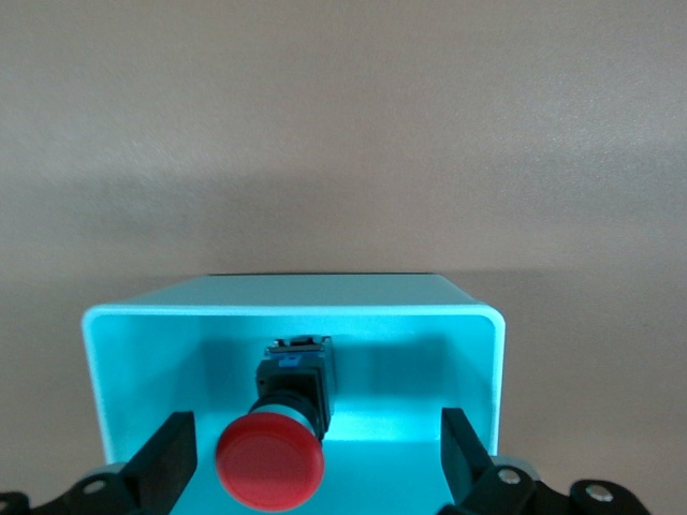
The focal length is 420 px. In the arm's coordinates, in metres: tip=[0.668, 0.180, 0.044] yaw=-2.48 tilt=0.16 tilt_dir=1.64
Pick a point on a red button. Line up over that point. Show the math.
Red button: at (272, 460)
Going straight down, the gripper lands at: (320, 419)
Offset right in the picture ~ -0.013 m
Offset up in the picture ~ 0.001 m
Picture right, in the arm's axes = (cos(yaw), sin(yaw)) = (cos(-2.48), sin(-2.48)) = (-0.789, -0.614)
Picture up, in the arm's axes = (-sin(yaw), cos(yaw)) = (0.614, -0.789)
Move = offset right * picture right + offset up * picture up = -0.013 * (-0.789, -0.614) + 0.001 * (0.614, -0.789) = (0.011, 0.007) m
New position = tip + move = (0.668, 0.180) + (0.011, 0.007) = (0.679, 0.187) m
Distance to move = sqrt(0.011**2 + 0.007**2) = 0.013 m
Lined up before moving (within 0.02 m)? 0.013 < 0.02, so yes
